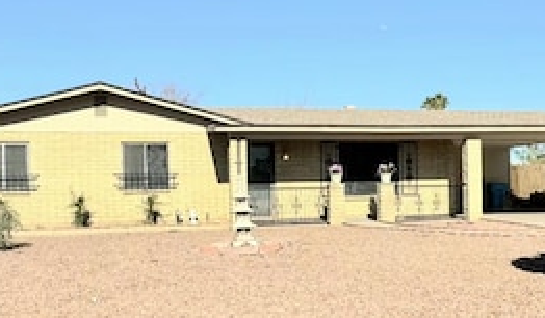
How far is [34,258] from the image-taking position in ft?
41.8

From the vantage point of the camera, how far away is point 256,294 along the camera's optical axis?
8.74 meters

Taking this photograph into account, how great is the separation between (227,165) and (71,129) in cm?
436

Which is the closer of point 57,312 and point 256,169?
point 57,312

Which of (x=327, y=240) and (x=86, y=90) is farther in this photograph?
(x=86, y=90)

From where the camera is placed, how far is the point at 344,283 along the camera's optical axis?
9.44 m

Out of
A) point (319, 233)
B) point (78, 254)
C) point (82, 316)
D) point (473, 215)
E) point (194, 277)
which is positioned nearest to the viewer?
point (82, 316)

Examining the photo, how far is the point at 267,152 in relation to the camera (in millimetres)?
21083

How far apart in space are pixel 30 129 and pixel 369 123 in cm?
919

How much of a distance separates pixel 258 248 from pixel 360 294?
4.97 metres

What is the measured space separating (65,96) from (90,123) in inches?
38.4

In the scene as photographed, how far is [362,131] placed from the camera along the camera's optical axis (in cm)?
1971

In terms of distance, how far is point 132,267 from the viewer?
11.3 metres

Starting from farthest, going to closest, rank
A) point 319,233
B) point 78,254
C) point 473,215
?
point 473,215 → point 319,233 → point 78,254

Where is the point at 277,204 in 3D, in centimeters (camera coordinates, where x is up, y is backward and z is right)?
(-132, -2085, 17)

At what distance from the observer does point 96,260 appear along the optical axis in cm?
1216

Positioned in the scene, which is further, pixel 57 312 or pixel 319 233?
pixel 319 233

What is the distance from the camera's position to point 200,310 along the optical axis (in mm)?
7785

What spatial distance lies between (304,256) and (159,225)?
7643 millimetres

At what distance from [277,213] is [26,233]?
678 cm

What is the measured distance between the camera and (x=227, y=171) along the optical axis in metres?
20.5

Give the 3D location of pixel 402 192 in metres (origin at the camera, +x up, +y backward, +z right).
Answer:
(-1.01, -21.83, 3.98)

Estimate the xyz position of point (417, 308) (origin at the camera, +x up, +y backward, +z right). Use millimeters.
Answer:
(-1604, -7714, 1556)
